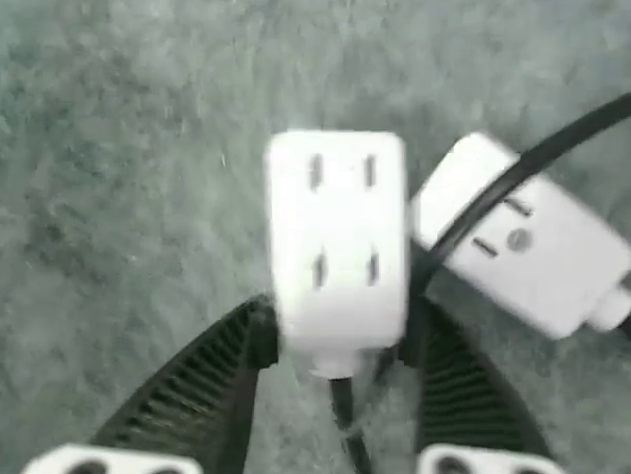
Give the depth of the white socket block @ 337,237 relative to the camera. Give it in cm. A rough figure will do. 11 centimeters.
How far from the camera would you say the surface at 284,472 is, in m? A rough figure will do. 0.14 meters.
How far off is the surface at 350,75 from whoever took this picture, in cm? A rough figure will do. 13 centimeters.
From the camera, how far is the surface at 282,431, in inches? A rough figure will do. 6 inches.
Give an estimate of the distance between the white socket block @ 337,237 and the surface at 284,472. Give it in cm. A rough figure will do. 8 centimeters.
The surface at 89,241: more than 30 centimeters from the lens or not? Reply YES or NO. NO.
